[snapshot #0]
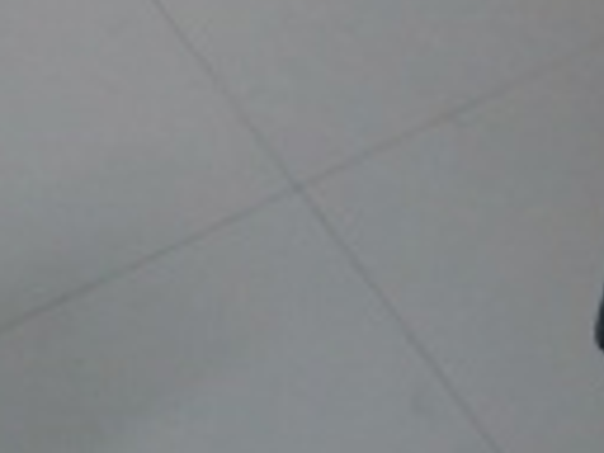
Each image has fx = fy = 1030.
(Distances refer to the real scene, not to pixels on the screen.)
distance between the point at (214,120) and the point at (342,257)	0.045 m
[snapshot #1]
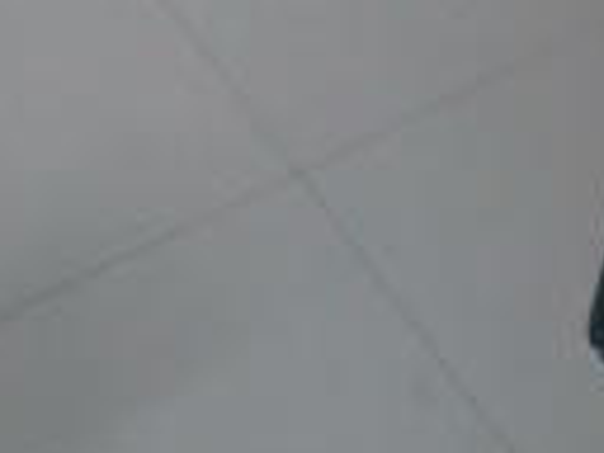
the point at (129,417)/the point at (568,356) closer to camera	the point at (129,417)
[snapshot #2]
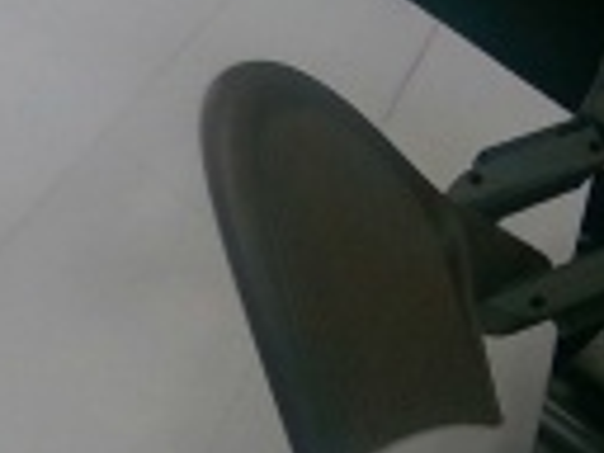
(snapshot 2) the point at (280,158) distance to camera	0.122 m
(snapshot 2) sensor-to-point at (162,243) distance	0.368 m
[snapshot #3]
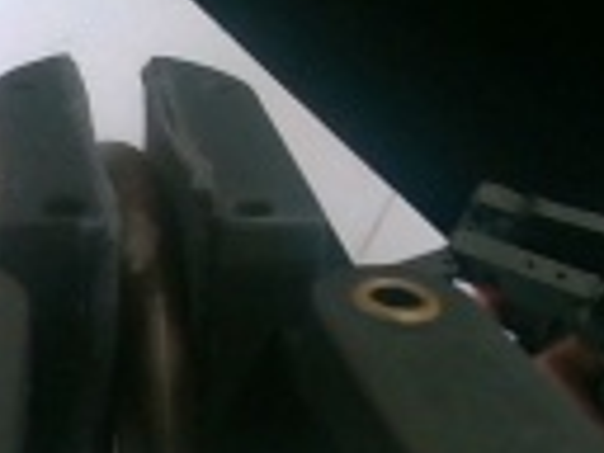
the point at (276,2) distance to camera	1.212 m
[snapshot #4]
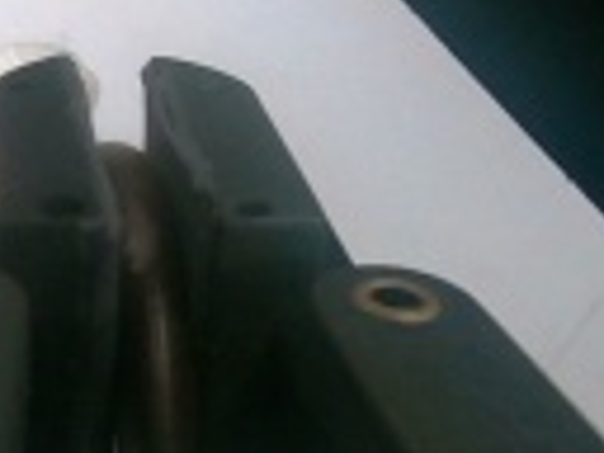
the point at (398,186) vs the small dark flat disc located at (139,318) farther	the point at (398,186)
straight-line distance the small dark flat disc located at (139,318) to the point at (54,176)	0.015 m
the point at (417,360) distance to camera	0.076 m
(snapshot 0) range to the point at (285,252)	0.244 m
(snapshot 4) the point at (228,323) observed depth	0.088 m
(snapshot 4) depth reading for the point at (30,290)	0.086 m
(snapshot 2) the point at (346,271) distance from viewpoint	0.133 m
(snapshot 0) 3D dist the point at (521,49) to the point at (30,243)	0.157 m
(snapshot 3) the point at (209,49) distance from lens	0.608 m
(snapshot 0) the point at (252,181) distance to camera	0.250 m
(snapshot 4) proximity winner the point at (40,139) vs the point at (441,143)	the point at (40,139)
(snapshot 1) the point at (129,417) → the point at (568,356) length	0.106 m
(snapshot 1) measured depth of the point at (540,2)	0.314 m
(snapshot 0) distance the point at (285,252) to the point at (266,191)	0.017 m
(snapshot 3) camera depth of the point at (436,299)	0.085 m
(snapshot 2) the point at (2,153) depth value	0.348 m
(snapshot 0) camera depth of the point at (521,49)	0.309 m
